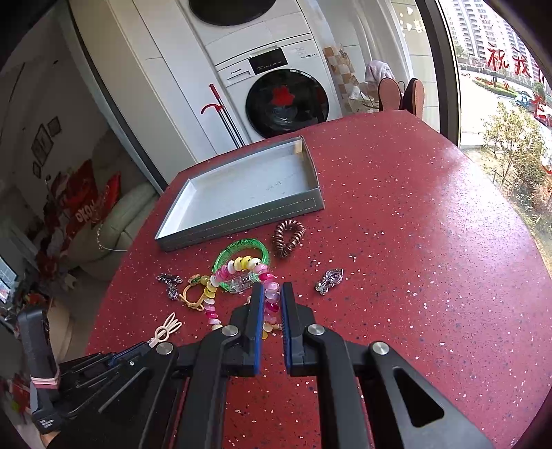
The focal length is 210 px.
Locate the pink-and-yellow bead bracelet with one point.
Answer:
(238, 264)

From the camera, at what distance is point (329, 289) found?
0.675ft

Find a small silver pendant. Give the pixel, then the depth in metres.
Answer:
(329,280), 0.206 metres

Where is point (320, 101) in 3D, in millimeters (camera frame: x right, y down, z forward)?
(299, -799, 1059)

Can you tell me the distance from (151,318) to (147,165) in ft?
3.772

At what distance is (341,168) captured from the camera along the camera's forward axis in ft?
1.125

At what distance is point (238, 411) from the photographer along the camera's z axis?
0.480ft

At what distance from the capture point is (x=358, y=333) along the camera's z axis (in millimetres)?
164

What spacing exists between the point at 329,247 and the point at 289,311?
0.168 metres

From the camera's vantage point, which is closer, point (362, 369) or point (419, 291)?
point (362, 369)

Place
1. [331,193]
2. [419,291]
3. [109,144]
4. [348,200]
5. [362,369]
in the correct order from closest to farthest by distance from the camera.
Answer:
1. [362,369]
2. [419,291]
3. [348,200]
4. [331,193]
5. [109,144]

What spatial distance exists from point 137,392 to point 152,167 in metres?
1.347

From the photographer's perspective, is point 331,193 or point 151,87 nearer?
point 331,193

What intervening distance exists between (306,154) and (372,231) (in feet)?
0.811

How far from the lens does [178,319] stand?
0.816ft

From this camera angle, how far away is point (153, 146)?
1.010 meters

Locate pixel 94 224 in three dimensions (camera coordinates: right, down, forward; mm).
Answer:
(-1371, -87, 1233)

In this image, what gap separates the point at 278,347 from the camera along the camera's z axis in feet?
0.602

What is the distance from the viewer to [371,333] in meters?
0.159
